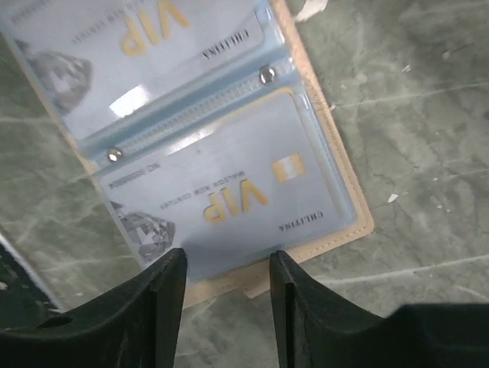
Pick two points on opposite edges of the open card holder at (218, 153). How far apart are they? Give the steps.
Real size: about 10.4 cm
Edges: (81, 157), (309, 64)
Size in the image = sqrt((309 - 81)^2 + (157 - 64)^2) = 246 px
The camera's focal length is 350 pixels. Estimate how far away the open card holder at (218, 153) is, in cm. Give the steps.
Distance from the camera = focal length * real size / size in the image = 350 * 10.4 / 246 = 14.8 cm
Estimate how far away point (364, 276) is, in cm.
16.6
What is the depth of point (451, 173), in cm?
14.8
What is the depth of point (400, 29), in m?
0.132
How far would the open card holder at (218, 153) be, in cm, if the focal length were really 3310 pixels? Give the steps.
Distance from the camera = focal length * real size / size in the image = 3310 * 10.4 / 246 = 139.9 cm
